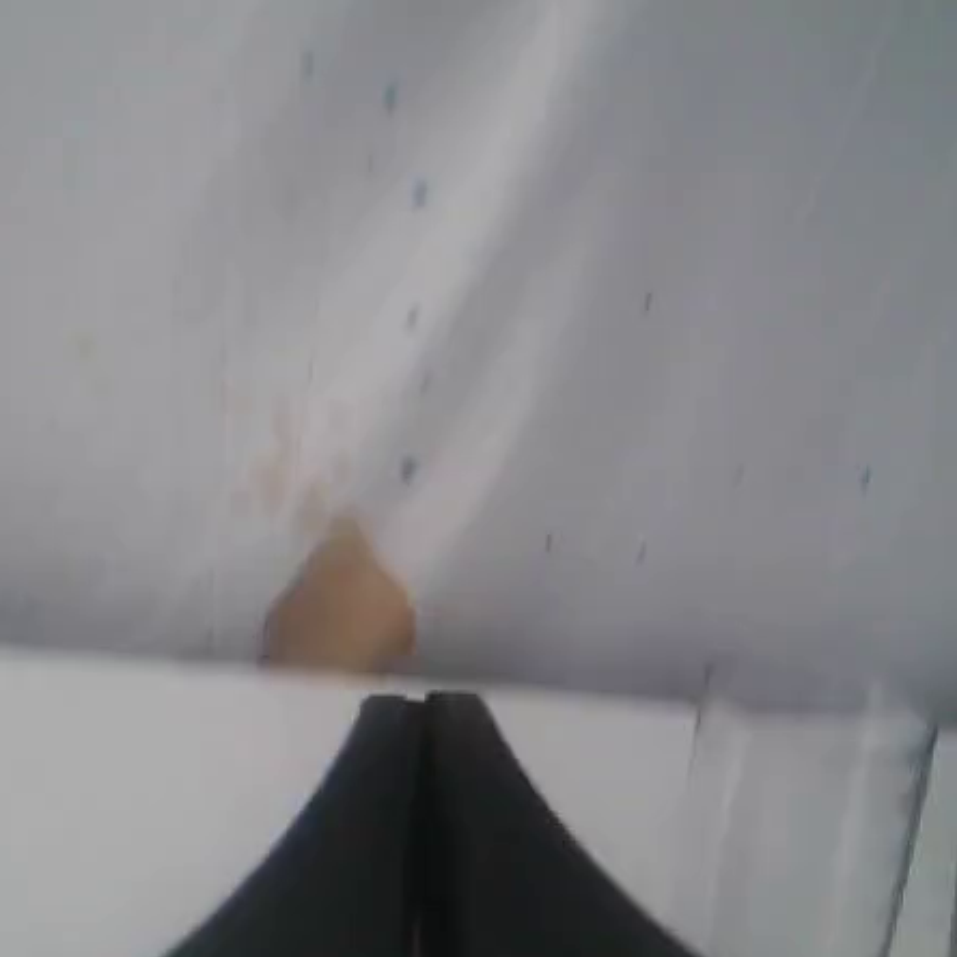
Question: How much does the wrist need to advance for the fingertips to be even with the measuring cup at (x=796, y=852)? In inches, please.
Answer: 8.2 in

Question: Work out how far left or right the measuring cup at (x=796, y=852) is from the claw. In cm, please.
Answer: right by 13.7 cm

